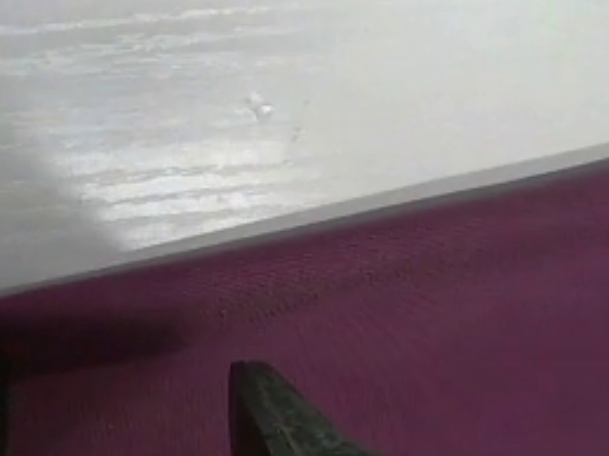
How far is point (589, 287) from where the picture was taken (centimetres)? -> 21.5 cm
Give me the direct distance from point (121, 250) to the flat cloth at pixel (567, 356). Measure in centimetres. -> 11.7 cm
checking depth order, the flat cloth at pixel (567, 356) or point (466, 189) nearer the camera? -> Point (466, 189)
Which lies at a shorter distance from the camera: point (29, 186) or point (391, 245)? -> Point (29, 186)
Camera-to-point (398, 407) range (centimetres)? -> 19.6 cm
